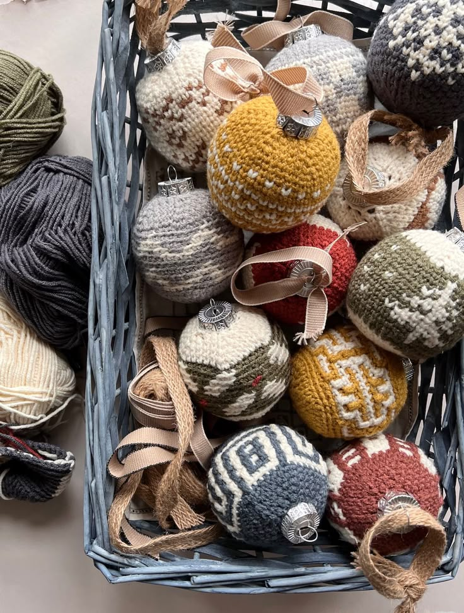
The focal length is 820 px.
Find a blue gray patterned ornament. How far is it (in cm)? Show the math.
Pixel: (269, 486)
Endpoints: (235, 436), (306, 542)
Span in pixels = √((306 - 235)² + (542 - 436)²) = 128 px
Actual span ≈ 8.5 cm
Depth = focal length · actual span / span in pixels = 820 · 8.5 / 128 = 54.5 cm
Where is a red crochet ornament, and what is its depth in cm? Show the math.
Pixel: (374, 485)
Endpoints: (329, 519), (429, 458)
Span in pixels = √((429 - 329)² + (519 - 458)²) = 117 px
Actual span ≈ 8.0 cm
Depth = focal length · actual span / span in pixels = 820 · 8.0 / 117 = 56.1 cm
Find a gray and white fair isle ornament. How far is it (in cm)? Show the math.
Pixel: (185, 244)
Endpoints: (162, 182), (207, 298)
Span in pixels = √((207 - 162)² + (298 - 182)²) = 124 px
Actual span ≈ 8.6 cm
Depth = focal length · actual span / span in pixels = 820 · 8.6 / 124 = 56.9 cm
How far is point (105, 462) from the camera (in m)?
0.556
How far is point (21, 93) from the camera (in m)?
0.591
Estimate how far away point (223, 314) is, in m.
0.567
